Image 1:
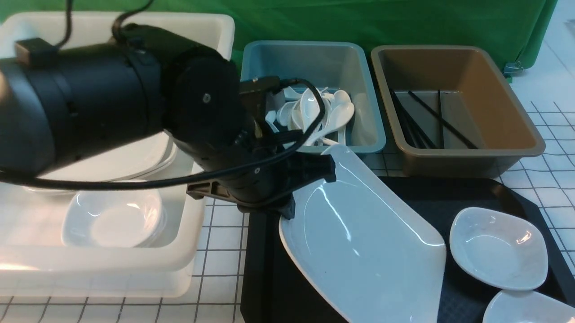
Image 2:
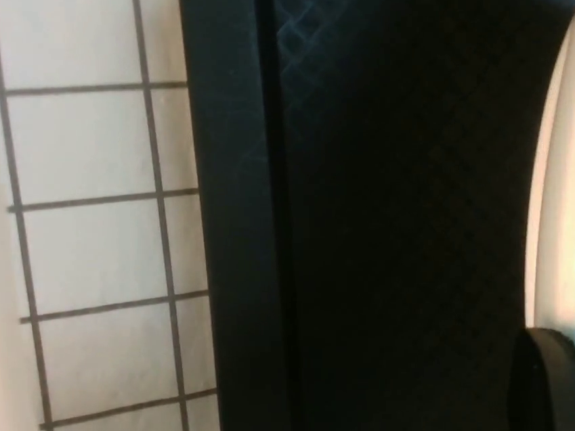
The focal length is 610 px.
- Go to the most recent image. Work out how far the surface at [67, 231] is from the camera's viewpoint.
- Around 0.220 m.
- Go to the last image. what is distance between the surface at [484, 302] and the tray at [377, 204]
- 0.068 m or so.
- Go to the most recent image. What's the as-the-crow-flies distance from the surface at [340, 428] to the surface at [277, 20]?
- About 0.163 m apart.
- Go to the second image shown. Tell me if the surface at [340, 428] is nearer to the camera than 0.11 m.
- no
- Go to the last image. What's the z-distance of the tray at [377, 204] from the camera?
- About 0.245 m from the camera.
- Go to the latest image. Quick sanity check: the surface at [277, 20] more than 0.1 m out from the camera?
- yes
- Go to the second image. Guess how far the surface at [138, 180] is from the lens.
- 0.225 m from the camera.
